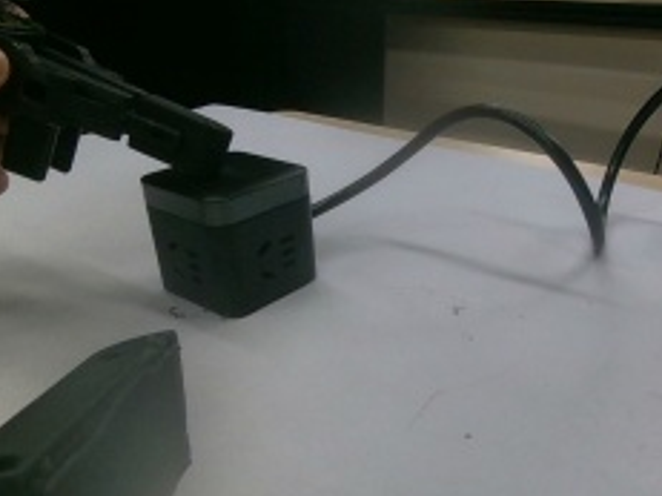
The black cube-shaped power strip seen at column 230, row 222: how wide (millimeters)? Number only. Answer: 71
